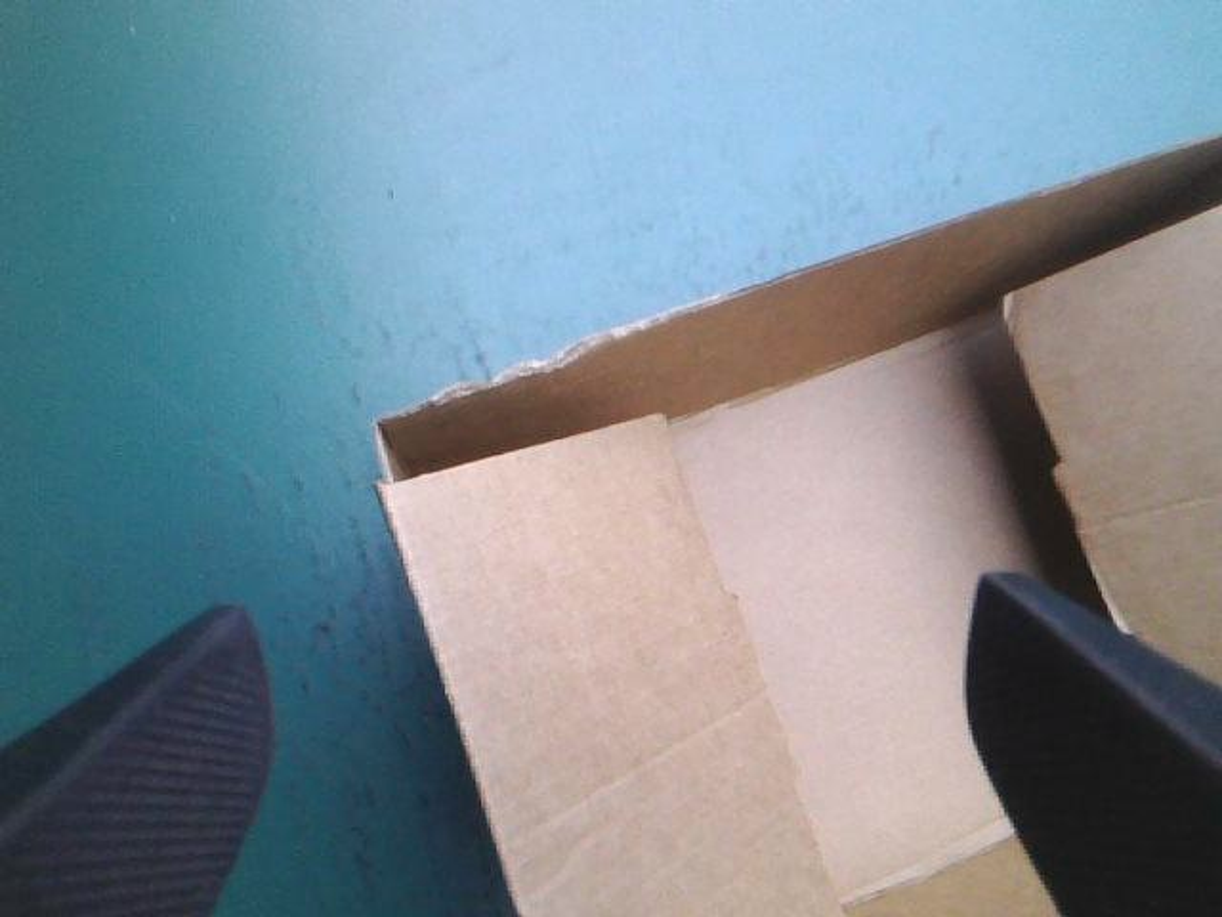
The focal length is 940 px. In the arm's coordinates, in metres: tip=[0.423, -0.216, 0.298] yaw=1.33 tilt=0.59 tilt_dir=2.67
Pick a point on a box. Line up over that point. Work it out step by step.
Box: at (573, 629)
Going straight down, the gripper lands at: (542, 638)
Error right in the image: about 0.008 m
Error up in the image: about 0.001 m
Image right, in the arm's axes = (cos(yaw), sin(yaw)) = (cos(1.33), sin(1.33)) = (0.238, 0.971)
Image up, in the arm's axes = (-sin(yaw), cos(yaw)) = (-0.971, 0.238)
Move = error right * image right + error up * image up = 0.008 * (0.238, 0.971) + 0.001 * (-0.971, 0.238) = (0.001, 0.008) m
New position = tip + move = (0.423, -0.216) + (0.001, 0.008) = (0.424, -0.208) m
Length of the move = sqrt(0.001^2 + 0.008^2) = 0.008 m
Lined up before the move (within 0.02 m)? 0.008 < 0.02, so yes
